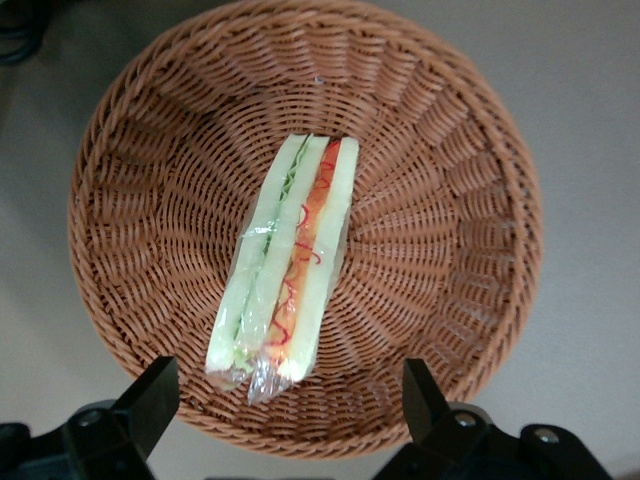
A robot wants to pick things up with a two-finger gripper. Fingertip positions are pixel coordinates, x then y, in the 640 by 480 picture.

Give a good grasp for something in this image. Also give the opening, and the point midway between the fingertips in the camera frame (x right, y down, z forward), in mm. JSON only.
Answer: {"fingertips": [[199, 301], [354, 285]], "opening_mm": 81, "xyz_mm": [-25, 24, 196]}

